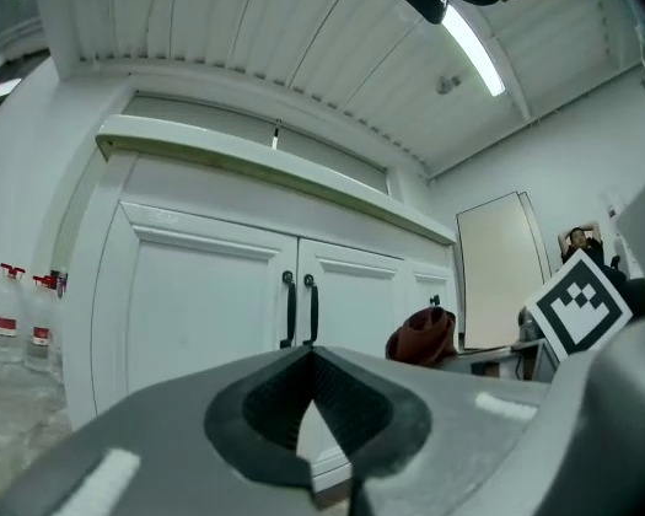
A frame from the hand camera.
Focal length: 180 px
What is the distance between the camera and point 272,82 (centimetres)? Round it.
Estimated at 156 cm.
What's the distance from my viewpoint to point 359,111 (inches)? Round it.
Roughly 77 in from the viewpoint.
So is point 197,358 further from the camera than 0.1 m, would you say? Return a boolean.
true
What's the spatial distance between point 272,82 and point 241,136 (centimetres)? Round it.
I get 79 cm.
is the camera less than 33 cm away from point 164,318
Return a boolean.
true
